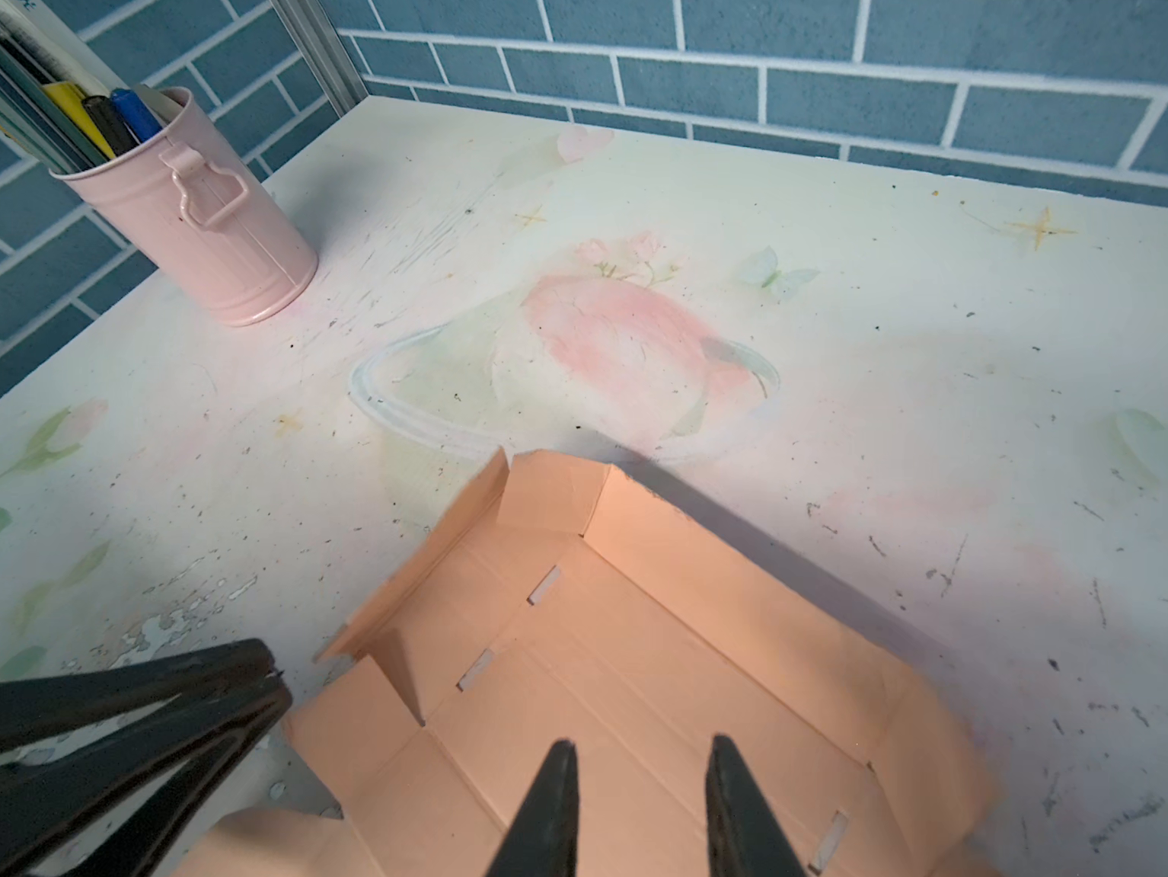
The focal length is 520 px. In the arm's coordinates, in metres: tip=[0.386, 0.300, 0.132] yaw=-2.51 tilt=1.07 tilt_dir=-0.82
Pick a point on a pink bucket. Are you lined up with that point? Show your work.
Pink bucket: at (176, 193)
Spot straight below the gripper: (691, 802)
Gap right in the image ≈ -0.300 m
Gap up in the image ≈ 0.312 m
Image right, in the arm's axes = (cos(yaw), sin(yaw)) = (cos(-2.51), sin(-2.51)) = (-0.807, -0.590)
Image up, in the arm's axes = (-sin(yaw), cos(yaw)) = (0.590, -0.807)
Move = gap right × image right + gap up × image up = -0.300 × (-0.807, -0.590) + 0.312 × (0.590, -0.807) = (0.426, -0.075) m
Target = tip + move = (0.386, 0.300) + (0.426, -0.075) = (0.812, 0.225) m
Length of the move = √(0.426² + (-0.075)²) = 0.433 m
Lined up (within 0.02 m)? 0.433 ≥ 0.02, so no
